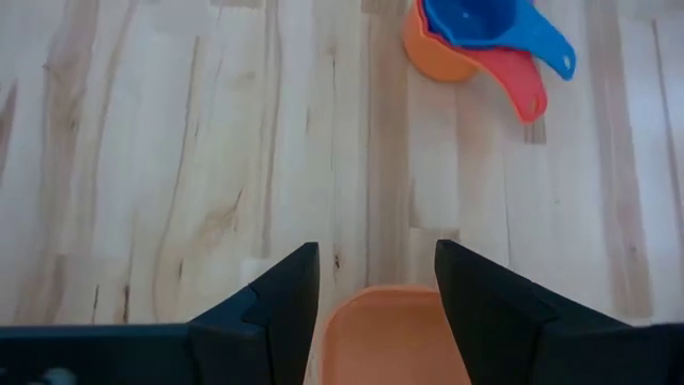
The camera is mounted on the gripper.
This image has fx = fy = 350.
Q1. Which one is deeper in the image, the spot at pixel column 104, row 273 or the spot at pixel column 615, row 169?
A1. The spot at pixel column 615, row 169.

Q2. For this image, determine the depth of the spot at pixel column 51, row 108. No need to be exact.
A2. 27 cm.

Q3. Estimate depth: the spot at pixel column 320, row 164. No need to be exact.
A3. 29 cm.

